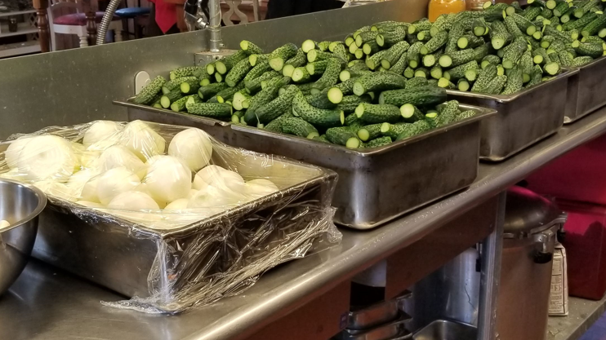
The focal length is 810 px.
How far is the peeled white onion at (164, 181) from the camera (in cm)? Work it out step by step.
Opposite edges: (163, 155), (163, 207)
Real span ≈ 8.2 cm
Span in pixels = 207 - 155 = 52 px
Depth = focal length × real span / span in pixels = 810 × 8.2 / 52 = 127.7 cm
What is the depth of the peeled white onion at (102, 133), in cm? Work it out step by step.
Opposite edges: (82, 140), (122, 125)
Real span ≈ 8.1 cm
Span in pixels = √((122 - 82)² + (140 - 125)²) = 43 px
Depth = focal length × real span / span in pixels = 810 × 8.1 / 43 = 152.6 cm
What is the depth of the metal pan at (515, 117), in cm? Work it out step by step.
Opposite edges: (448, 94), (568, 75)
Real span ≈ 27.1 cm
Span in pixels = √((568 - 448)² + (94 - 75)²) = 121 px
Depth = focal length × real span / span in pixels = 810 × 27.1 / 121 = 181.4 cm
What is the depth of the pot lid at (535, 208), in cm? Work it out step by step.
Opposite edges: (504, 212), (561, 212)
Real span ≈ 15.8 cm
Span in pixels = 561 - 504 = 57 px
Depth = focal length × real span / span in pixels = 810 × 15.8 / 57 = 224.5 cm
